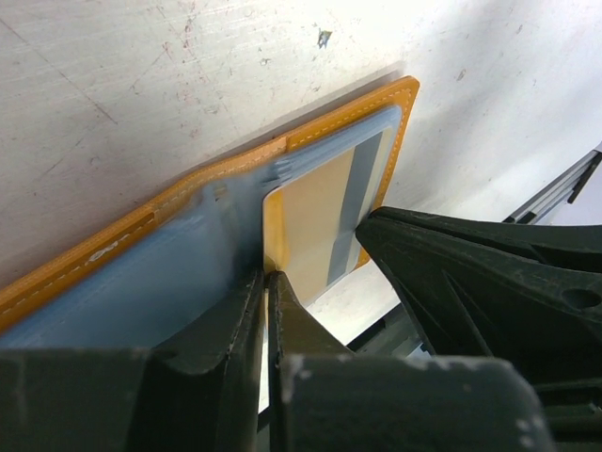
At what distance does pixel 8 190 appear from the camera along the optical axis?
7.6cm

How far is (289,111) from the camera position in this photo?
0.119m

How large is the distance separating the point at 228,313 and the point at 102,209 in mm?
39

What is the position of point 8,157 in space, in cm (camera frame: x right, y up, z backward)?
(-5.5, 1.3, -7.3)

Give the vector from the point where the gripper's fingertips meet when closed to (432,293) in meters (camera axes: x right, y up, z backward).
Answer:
(0.065, -0.008, -0.017)

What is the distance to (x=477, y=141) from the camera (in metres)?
0.240

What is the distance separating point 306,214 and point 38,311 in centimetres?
8.7

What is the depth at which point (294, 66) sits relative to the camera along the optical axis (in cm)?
11.0

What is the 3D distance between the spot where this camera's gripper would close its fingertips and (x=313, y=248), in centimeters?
2.6

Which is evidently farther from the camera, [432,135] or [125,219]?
[432,135]

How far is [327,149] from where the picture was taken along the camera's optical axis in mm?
132

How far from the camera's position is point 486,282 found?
147 mm

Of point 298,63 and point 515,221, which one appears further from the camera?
point 515,221

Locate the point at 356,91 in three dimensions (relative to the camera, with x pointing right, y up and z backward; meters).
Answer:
(0.018, 0.044, -0.136)

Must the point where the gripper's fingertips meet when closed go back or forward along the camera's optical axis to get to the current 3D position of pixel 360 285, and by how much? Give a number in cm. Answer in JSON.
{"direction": "forward", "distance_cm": 9.7}

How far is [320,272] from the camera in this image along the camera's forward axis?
0.598ft

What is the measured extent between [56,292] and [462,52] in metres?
0.169

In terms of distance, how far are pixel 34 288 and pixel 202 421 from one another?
63 mm

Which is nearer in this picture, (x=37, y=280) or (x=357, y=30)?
(x=37, y=280)

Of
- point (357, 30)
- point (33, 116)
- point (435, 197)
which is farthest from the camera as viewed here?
point (435, 197)

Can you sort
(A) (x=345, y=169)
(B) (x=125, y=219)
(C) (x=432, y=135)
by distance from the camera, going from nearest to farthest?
(B) (x=125, y=219) < (A) (x=345, y=169) < (C) (x=432, y=135)

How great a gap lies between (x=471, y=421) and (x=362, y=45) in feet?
0.385

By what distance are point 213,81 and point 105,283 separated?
5.7 centimetres

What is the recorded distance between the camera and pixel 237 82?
0.100m

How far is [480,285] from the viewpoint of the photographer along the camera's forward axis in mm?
150

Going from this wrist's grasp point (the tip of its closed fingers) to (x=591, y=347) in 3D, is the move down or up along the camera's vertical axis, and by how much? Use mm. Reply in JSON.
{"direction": "down", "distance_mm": 20}

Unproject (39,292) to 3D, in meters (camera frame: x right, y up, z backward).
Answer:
(-0.061, -0.015, -0.091)
